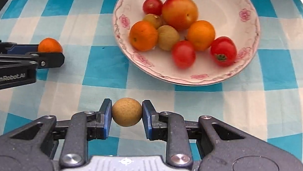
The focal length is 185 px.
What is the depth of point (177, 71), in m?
0.192
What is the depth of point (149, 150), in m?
0.176
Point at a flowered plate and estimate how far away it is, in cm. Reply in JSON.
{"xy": [229, 2], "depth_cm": 21.7}
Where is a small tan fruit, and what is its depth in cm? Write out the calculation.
Location: (126, 111)
Edge pixels: (127, 97), (127, 126)
Size in the image = 126 - 97 = 29 px
Physical size ≈ 2.1 cm
Distance = focal length × physical size / size in the image = 185 × 2.1 / 29 = 13.4 cm
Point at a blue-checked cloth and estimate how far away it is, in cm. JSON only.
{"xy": [84, 87], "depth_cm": 22.2}
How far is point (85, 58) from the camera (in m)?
0.241
